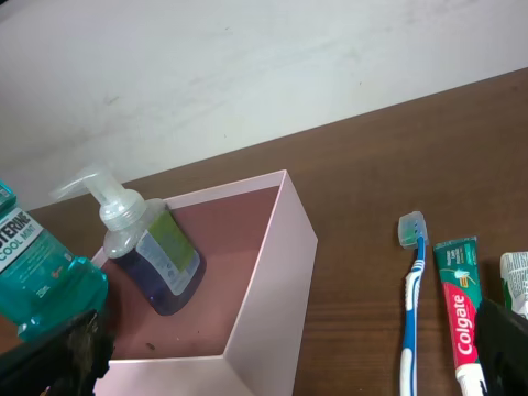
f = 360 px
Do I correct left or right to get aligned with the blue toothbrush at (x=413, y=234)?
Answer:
right
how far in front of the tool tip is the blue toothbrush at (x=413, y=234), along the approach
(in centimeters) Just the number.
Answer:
21
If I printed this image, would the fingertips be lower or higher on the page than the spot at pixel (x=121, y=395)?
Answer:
higher
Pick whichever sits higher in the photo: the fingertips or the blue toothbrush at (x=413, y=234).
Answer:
the blue toothbrush at (x=413, y=234)
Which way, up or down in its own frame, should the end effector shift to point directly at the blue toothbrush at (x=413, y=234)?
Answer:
down
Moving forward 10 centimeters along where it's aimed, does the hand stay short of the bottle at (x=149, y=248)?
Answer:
yes
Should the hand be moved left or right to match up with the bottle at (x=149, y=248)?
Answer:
left
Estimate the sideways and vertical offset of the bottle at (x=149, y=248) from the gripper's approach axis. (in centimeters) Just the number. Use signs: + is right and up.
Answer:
(-12, -12)
